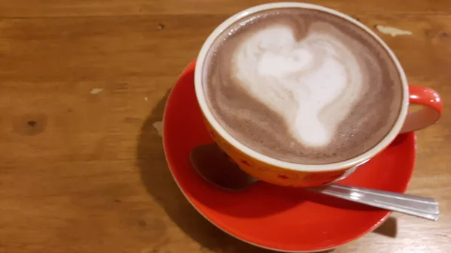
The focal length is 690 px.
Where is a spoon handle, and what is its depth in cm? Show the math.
Pixel: (384, 200)
Edges: (309, 188), (438, 211)
Size in the image = sqrt((438 - 309)**2 + (211 - 188)**2) = 131 px
Physical size ~ 6.6 cm
Depth = focal length * physical size / size in the image = 690 * 6.6 / 131 = 34.8 cm
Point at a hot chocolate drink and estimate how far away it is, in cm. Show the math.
Pixel: (301, 86)
Edges: (204, 65), (401, 106)
Size in the image = sqrt((401 - 204)**2 + (106 - 65)**2) = 201 px
Physical size ~ 9.8 cm
Depth = focal length * physical size / size in the image = 690 * 9.8 / 201 = 33.6 cm
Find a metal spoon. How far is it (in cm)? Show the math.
Pixel: (364, 196)
Edges: (192, 162), (438, 212)
Size in the image = sqrt((438 - 192)**2 + (212 - 162)**2) = 251 px
Physical size ~ 12.8 cm
Depth = focal length * physical size / size in the image = 690 * 12.8 / 251 = 35.2 cm
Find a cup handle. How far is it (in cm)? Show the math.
Pixel: (425, 110)
Edges: (414, 130), (430, 88)
Size in the image = sqrt((430 - 414)**2 + (130 - 88)**2) = 45 px
Physical size ~ 2.2 cm
Depth = focal length * physical size / size in the image = 690 * 2.2 / 45 = 33.7 cm
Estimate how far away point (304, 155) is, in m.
0.32
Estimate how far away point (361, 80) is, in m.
0.34
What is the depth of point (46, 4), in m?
0.43
